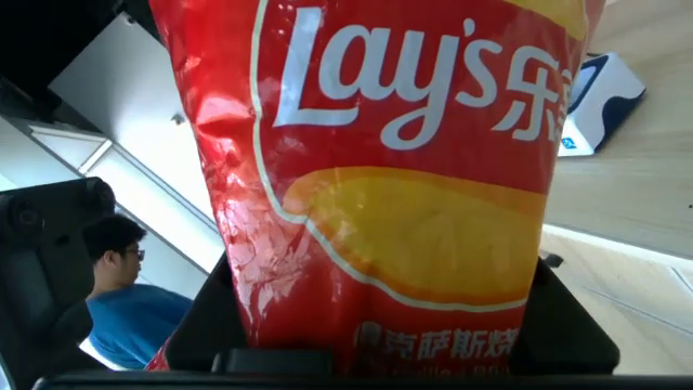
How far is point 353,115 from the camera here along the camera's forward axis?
2.41 inches

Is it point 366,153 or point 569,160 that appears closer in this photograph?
point 366,153

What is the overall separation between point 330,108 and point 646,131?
46.2 cm

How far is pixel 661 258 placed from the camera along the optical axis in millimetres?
287

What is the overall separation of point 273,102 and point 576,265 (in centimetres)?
47.6

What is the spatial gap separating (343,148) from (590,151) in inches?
17.92

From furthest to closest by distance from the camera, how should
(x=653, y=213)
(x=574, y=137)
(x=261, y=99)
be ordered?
1. (x=574, y=137)
2. (x=653, y=213)
3. (x=261, y=99)

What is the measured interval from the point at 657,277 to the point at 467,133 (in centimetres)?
35.5

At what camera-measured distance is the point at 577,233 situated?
0.37 meters

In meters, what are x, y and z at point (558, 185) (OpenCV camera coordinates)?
(0.263, -0.015, 0.441)

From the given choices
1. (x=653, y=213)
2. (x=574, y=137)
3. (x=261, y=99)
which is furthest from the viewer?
(x=574, y=137)

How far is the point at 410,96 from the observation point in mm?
61

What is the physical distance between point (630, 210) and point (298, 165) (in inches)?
15.46

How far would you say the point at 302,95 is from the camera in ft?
0.20

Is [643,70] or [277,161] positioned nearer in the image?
[277,161]

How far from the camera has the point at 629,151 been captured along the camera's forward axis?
385mm

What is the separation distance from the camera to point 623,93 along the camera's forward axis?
1.360 feet

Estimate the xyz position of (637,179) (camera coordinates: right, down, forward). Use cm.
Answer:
(29.1, -1.9, 35.5)

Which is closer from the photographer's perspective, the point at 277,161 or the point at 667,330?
the point at 277,161

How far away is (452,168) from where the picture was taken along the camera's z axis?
0.06m

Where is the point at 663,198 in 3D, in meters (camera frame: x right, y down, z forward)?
(0.285, 0.000, 0.320)

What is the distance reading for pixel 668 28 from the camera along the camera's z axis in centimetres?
46.2

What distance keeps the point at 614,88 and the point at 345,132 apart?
483 millimetres
